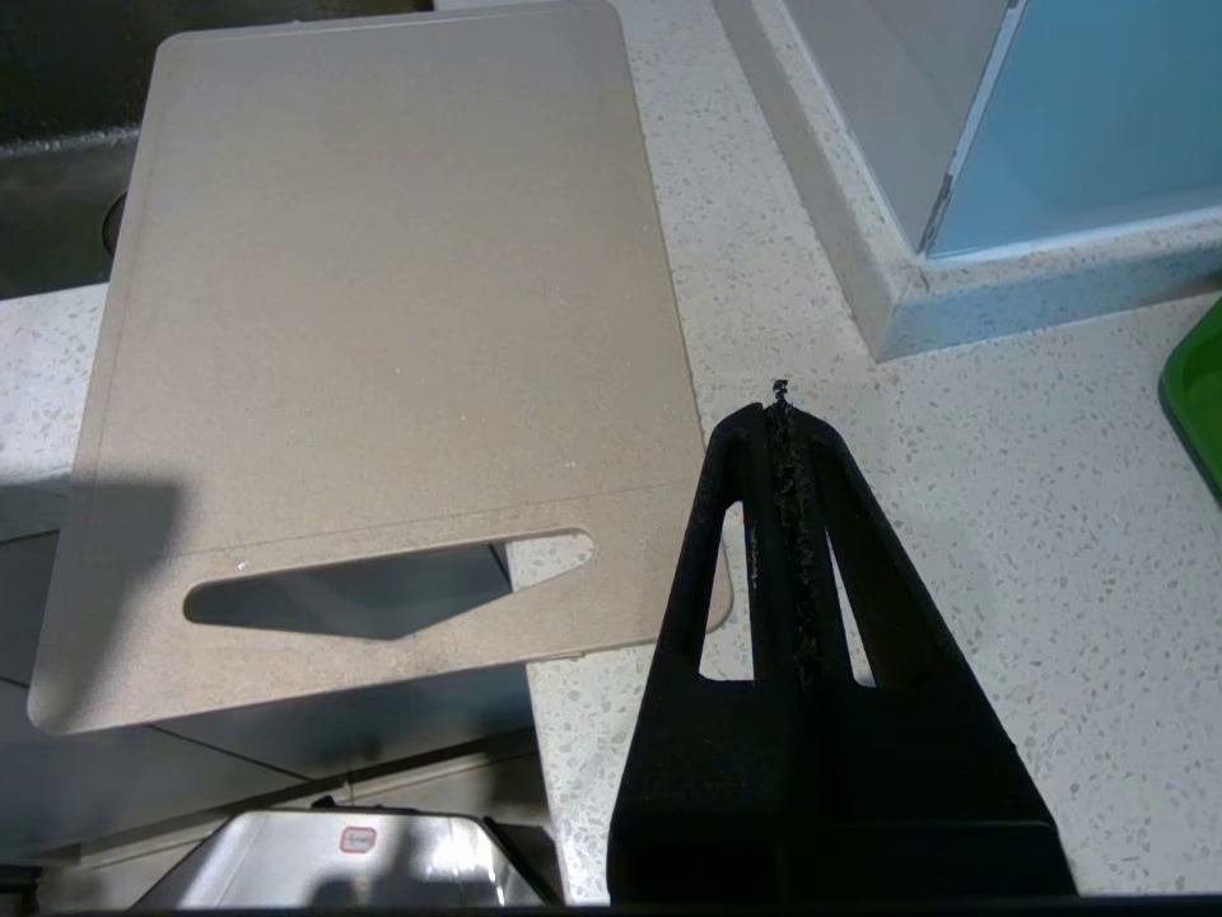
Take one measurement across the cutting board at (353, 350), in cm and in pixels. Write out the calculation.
True span: about 25.0 cm
Endpoints: (89, 388), (675, 305)
Apparent span = sqrt((675 - 89)^2 + (388 - 305)^2) = 592 px
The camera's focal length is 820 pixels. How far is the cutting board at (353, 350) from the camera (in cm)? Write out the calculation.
Distance from the camera = focal length * true span / apparent span = 820 * 25.0 / 592 = 34.6 cm
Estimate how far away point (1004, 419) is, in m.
0.337
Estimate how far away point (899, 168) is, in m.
0.318
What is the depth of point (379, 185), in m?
0.397
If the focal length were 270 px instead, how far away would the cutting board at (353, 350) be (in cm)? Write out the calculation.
Distance from the camera = focal length * true span / apparent span = 270 * 25.0 / 592 = 11.4 cm
